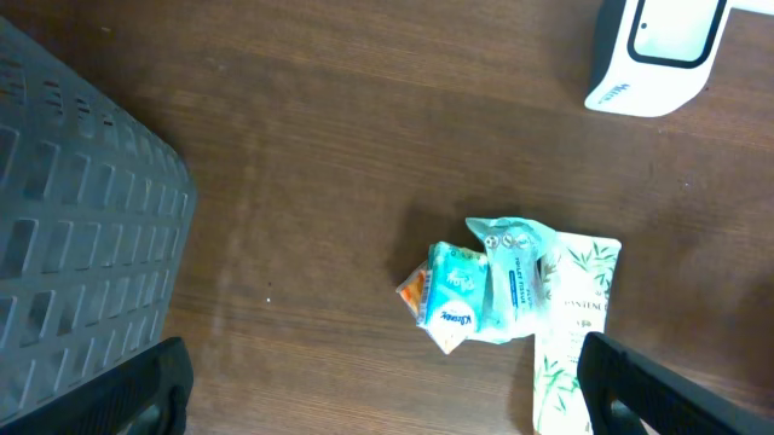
- Report the distance the packet located at x=457, y=266 lies ahead of the fingertips along the gripper's heading. I need it in inches. Roughly is fine.
- 9 inches from the fingertips.
- Measure how far the grey crate located at x=98, y=191 is from the gripper's fingertips. I need it in inches. Roughly is fine.
- 9 inches.
- Which way should the end effector shift to line up with the packet located at x=457, y=266, left or right?
- Pretty sure it's right.
